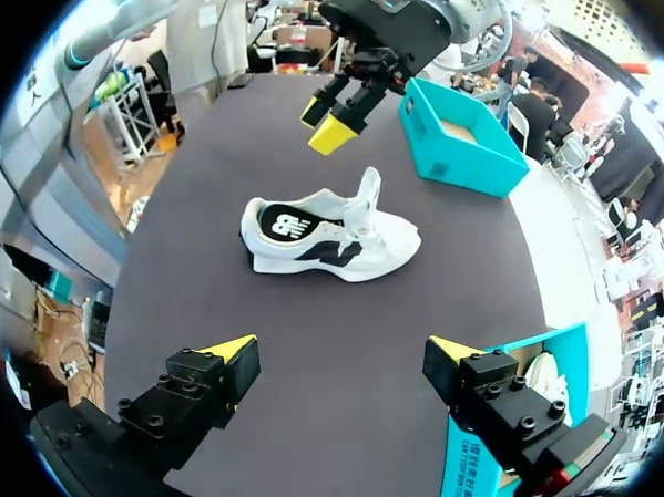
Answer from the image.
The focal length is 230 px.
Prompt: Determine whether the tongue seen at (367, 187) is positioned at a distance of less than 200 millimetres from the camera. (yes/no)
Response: no

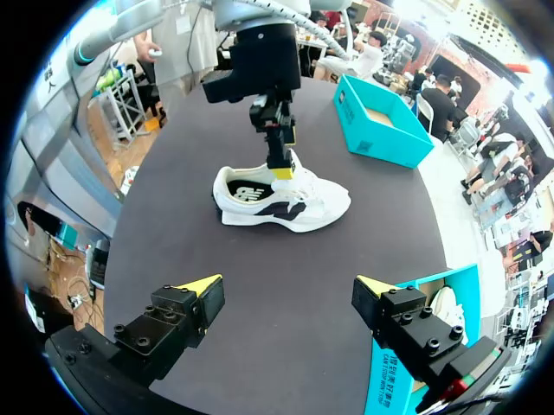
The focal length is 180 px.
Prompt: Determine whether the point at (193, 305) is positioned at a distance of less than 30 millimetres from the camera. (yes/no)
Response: no

